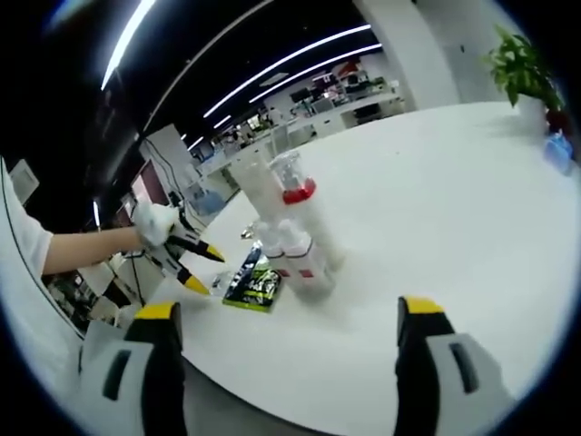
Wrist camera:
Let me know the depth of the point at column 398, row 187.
Approximately 0.34 m.
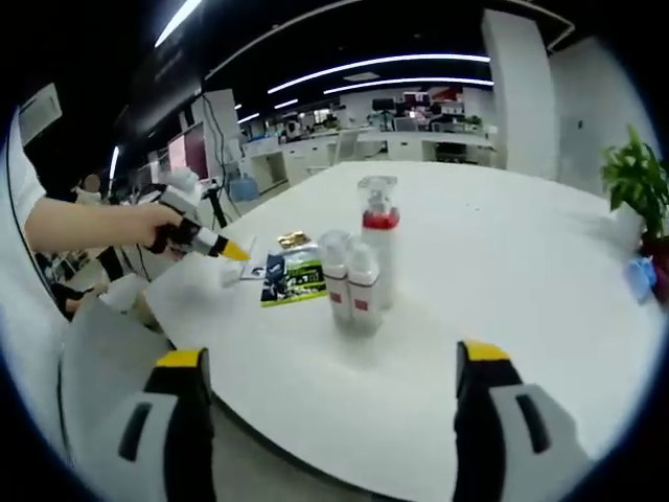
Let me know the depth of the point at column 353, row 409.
Approximately 0.17 m.
